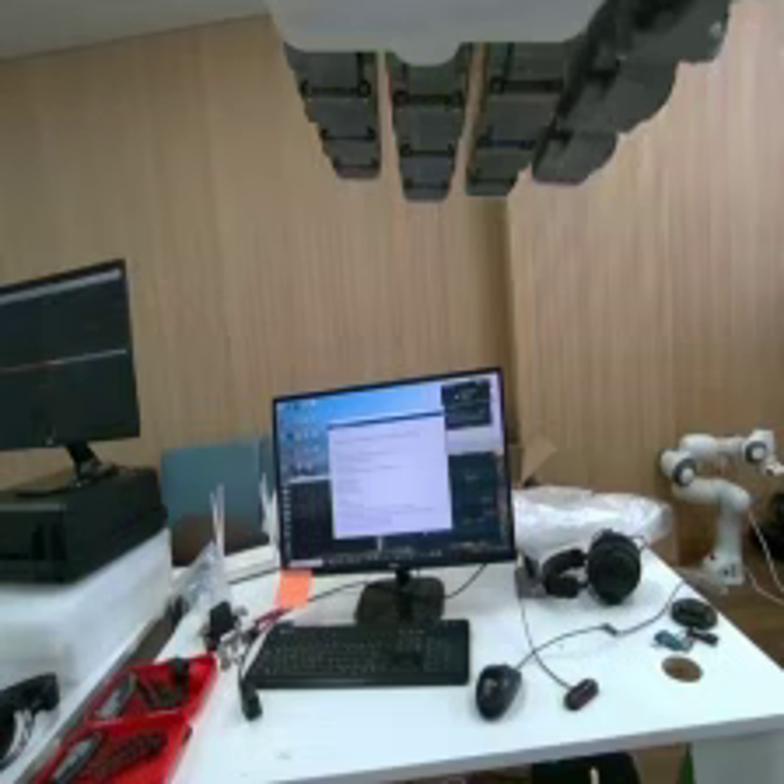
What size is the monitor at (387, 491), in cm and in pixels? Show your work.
Real size ~ 53.7 cm
Opposite edges: (277, 499), (507, 483)
Apparent size = sqrt((507 - 277)**2 + (499 - 483)**2) = 231 px
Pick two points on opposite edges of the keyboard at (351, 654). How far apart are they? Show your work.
Real size ~ 43.1 cm
Opposite edges: (256, 657), (466, 652)
Apparent size = sqrt((466 - 256)**2 + (657 - 652)**2) = 210 px
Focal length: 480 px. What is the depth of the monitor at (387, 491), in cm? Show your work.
Distance from the camera = focal length * real size / apparent size = 480 * 53.7 / 231 = 111.6 cm
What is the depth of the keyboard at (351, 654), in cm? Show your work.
Distance from the camera = focal length * real size / apparent size = 480 * 43.1 / 210 = 98.5 cm
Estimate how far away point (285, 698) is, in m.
0.897
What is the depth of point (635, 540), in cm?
110.8
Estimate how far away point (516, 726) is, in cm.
76.8
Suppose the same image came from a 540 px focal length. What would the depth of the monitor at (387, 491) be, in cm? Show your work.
Distance from the camera = focal length * real size / apparent size = 540 * 53.7 / 231 = 125.5 cm
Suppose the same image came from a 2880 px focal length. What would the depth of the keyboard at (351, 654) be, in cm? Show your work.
Distance from the camera = focal length * real size / apparent size = 2880 * 43.1 / 210 = 591.1 cm
